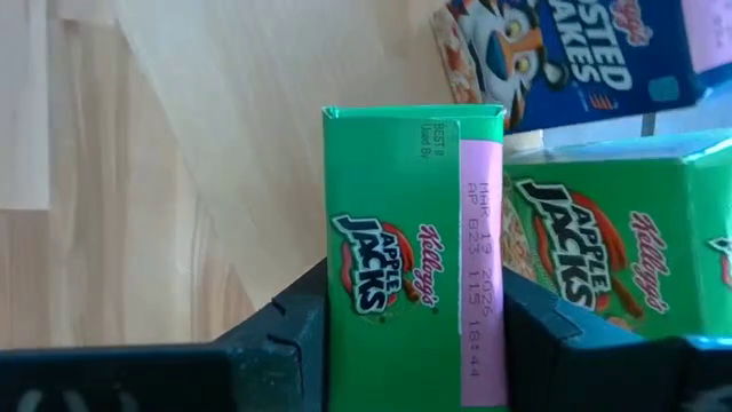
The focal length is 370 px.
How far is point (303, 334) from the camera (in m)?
0.062
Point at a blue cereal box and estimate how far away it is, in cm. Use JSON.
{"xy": [575, 61], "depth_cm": 13.0}
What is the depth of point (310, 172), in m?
0.193
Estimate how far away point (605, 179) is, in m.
0.129
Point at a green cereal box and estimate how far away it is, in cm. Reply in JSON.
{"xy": [415, 156], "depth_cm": 7.4}
